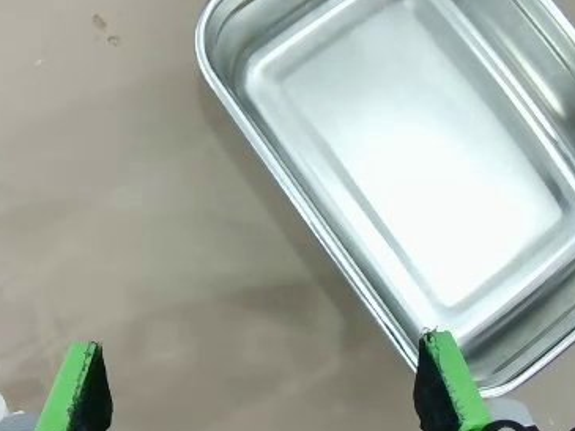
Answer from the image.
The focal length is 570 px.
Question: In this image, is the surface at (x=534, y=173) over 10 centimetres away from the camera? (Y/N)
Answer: Y

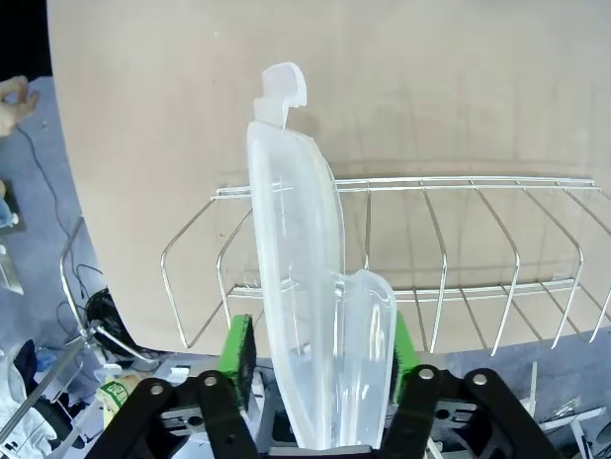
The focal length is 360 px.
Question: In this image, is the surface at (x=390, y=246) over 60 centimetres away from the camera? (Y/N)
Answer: N

